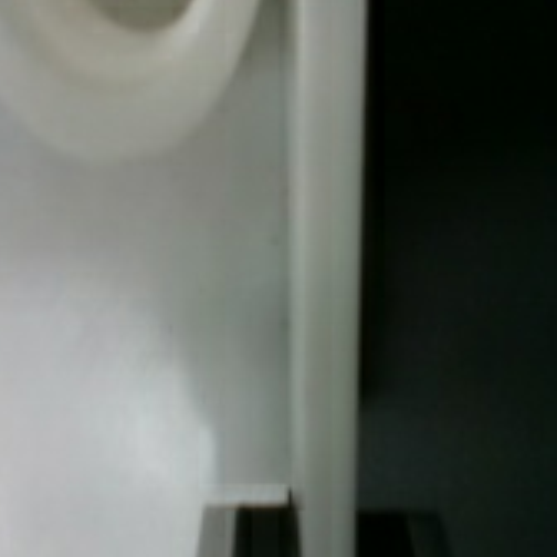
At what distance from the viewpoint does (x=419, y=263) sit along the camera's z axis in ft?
0.386

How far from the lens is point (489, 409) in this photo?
0.413 feet

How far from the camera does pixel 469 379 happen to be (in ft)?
0.407

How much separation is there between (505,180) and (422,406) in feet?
0.113

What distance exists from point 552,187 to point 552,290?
0.014 meters

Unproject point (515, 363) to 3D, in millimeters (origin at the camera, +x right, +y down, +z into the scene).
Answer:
(56, 11, 124)

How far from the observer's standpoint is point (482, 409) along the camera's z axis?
126 millimetres

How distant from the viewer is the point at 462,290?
11.9cm

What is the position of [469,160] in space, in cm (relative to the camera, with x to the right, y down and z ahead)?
(4.1, -1.4, 11.3)

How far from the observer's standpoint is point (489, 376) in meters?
0.124

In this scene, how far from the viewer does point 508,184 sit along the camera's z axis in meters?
0.115

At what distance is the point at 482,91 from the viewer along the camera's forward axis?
0.111 meters

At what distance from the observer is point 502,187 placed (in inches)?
4.53

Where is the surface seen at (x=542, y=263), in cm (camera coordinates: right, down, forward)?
(6.0, -0.2, 11.9)

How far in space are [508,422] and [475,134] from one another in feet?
0.138

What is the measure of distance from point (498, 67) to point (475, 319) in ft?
0.106
